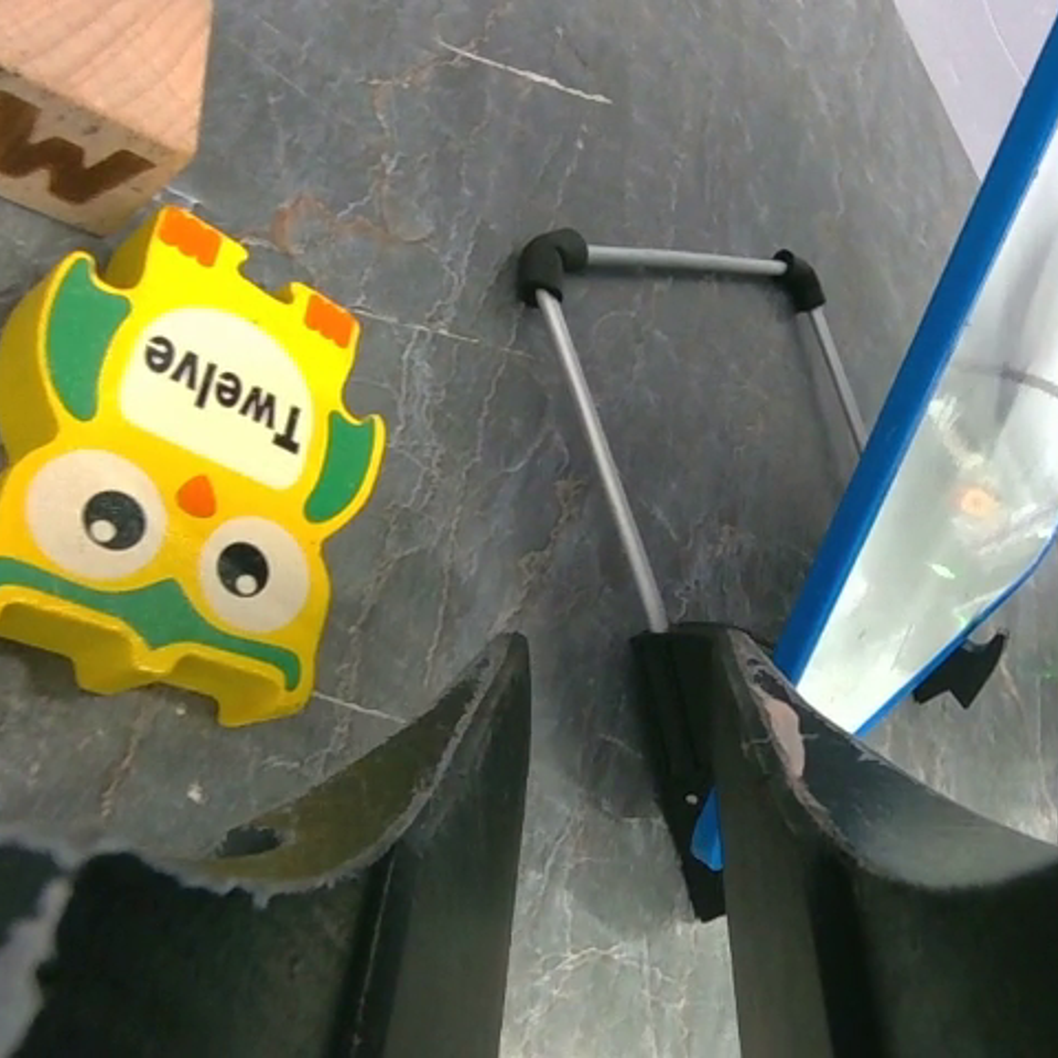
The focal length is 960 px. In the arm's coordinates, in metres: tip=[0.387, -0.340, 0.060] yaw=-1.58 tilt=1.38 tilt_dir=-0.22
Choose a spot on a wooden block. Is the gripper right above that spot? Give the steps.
Wooden block: at (54, 87)
Going straight down, the gripper lands at: (429, 701)
Offset right in the picture ~ -0.090 m
Offset up in the picture ~ 0.059 m
Picture right, in the arm's axes = (cos(yaw), sin(yaw)) = (cos(-1.58), sin(-1.58)) = (-0.009, -1.000)
Picture up, in the arm's axes = (-sin(yaw), cos(yaw)) = (1.000, -0.009)
Move = offset right * picture right + offset up * picture up = -0.090 * (-0.009, -1.000) + 0.059 * (1.000, -0.009) = (0.060, 0.089) m
Target = tip + move = (0.387, -0.340) + (0.060, 0.089) = (0.447, -0.251) m
Length of the move = sqrt(0.060**2 + 0.089**2) = 0.107 m
Lined up (within 0.02 m)? 0.107 >= 0.02, so no
